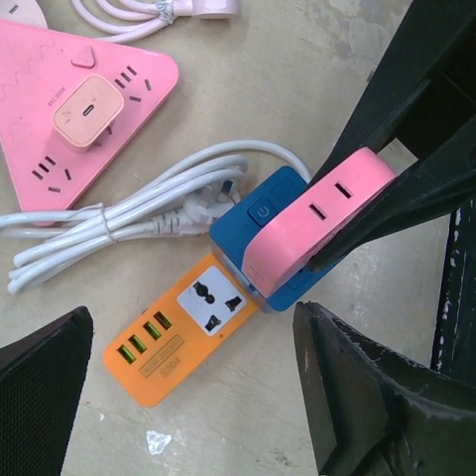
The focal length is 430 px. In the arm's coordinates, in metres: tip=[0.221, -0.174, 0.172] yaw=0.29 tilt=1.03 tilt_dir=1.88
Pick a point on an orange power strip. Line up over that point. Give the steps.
Orange power strip: pixel (198, 312)
Where the gripper would land: (214, 317)
Gap right in the picture ~ -0.010 m
Gap up in the picture ~ 0.002 m
Picture right, in the arm's axes = (cos(yaw), sin(yaw)) = (cos(0.29), sin(0.29)) = (0.958, 0.286)
Picture up, in the arm's axes = (-sin(yaw), cos(yaw)) = (-0.286, 0.958)
Move = gap right * picture right + gap up * picture up = -0.010 * (0.958, 0.286) + 0.002 * (-0.286, 0.958) = (-0.010, -0.001) m
New position = tip + move = (0.221, -0.174) + (-0.010, -0.001) = (0.211, -0.175) m
Distance to move = sqrt((-0.010)**2 + (-0.001)**2) = 0.010 m
Lined up before the move (within 0.02 m)? 0.010 < 0.02, so yes
